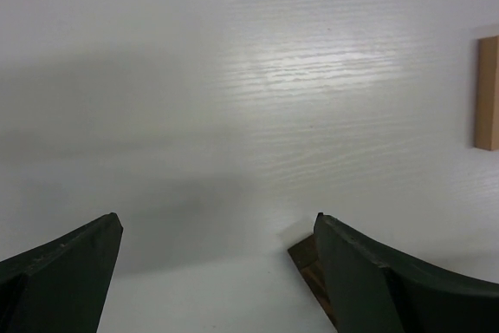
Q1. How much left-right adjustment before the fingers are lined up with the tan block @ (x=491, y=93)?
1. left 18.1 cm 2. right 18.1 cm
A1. 2.

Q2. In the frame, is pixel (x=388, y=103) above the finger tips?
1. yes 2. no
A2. 1.

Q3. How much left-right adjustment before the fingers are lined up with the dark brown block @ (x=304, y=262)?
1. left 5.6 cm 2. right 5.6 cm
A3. 2.

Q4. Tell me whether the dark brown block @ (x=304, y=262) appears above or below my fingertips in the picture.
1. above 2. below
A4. 2.

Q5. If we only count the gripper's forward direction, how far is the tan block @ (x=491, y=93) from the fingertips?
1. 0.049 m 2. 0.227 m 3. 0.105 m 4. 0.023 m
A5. 3.

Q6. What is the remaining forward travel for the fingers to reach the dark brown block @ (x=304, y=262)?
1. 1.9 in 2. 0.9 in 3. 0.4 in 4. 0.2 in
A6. 2.

